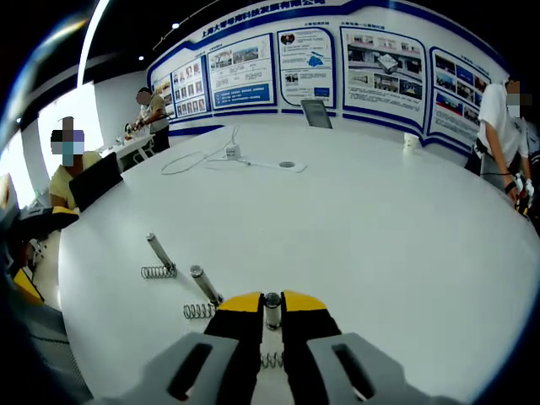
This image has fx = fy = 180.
Between the spring @ x=272, y=360 and point x=176, y=132, how far is it (millimetres)? Answer: 4305 millimeters
Tell me how far into the scene point x=262, y=122 sits, measured from the camera. Use millimetres. Answer: 2275 millimeters
